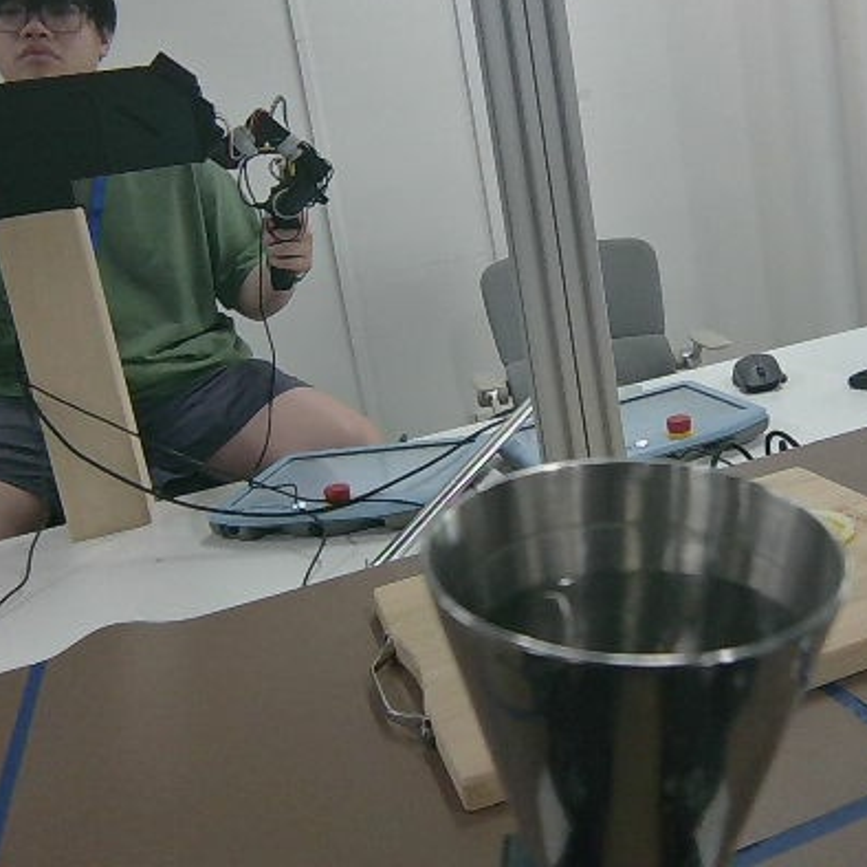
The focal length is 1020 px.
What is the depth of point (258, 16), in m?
2.48
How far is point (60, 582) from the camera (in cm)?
112.1
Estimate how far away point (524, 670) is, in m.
0.18
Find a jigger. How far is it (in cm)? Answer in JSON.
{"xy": [643, 685], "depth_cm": 17.2}
